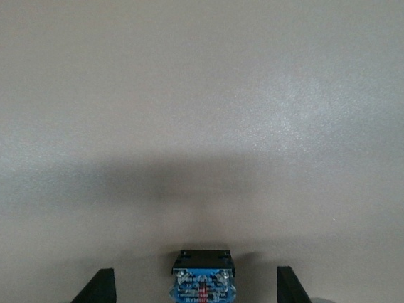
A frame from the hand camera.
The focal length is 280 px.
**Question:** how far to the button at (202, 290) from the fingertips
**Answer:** About 1.8 centimeters.

